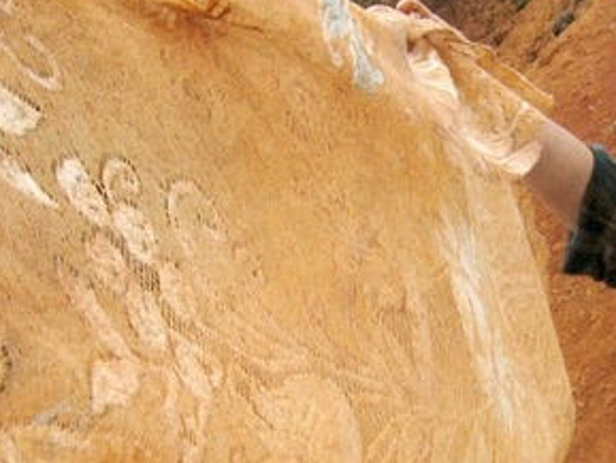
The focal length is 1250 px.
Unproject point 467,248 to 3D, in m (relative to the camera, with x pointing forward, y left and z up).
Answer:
(1.29, -0.17, -0.02)

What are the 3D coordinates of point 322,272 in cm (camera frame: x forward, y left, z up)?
(111, -1, -4)

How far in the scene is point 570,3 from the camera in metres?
5.89

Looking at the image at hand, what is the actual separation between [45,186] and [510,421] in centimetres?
57

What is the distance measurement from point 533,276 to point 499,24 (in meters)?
5.07

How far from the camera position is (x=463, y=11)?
6546 mm

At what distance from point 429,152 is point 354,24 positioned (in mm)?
149

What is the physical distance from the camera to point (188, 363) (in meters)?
0.92

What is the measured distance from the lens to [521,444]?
1262 mm

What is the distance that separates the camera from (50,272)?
87cm

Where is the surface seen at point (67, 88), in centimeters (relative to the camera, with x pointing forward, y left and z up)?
(97, 18, 11)

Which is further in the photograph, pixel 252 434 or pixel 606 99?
pixel 606 99

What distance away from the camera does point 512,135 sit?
1.43m

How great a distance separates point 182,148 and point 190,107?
0.16 feet

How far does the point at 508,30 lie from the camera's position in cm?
618

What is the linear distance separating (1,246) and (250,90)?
350 mm

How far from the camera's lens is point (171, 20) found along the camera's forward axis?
3.60 feet

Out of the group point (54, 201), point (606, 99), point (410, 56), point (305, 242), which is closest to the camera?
point (54, 201)

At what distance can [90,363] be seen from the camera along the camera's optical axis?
0.86 metres

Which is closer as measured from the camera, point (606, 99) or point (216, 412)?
point (216, 412)

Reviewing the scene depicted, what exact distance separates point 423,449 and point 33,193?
42 cm

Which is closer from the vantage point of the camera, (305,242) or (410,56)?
(305,242)

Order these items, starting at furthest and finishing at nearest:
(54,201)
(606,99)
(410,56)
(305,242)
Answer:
(606,99), (410,56), (305,242), (54,201)
